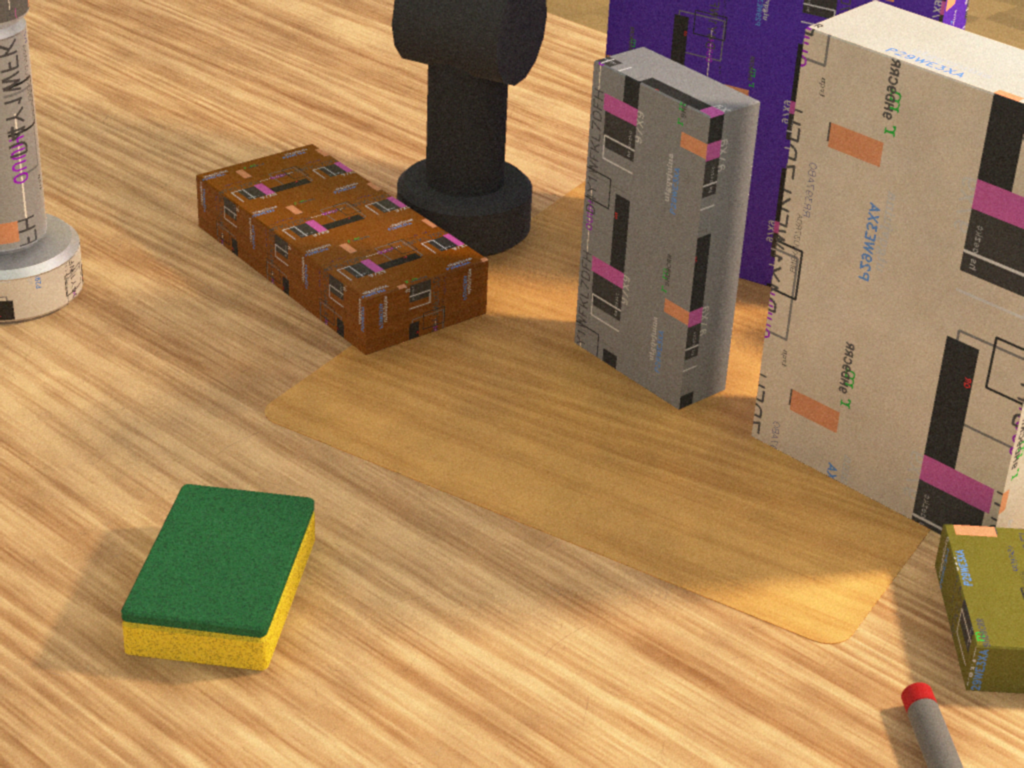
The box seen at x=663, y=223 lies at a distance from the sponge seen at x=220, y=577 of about 30.7cm.
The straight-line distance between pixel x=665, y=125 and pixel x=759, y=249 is 20.0cm.
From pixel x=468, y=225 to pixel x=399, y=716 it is 41.5cm.
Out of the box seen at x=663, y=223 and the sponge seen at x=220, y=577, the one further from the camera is the box.
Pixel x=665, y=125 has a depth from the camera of 95.4cm.
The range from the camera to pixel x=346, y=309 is 105.5cm.
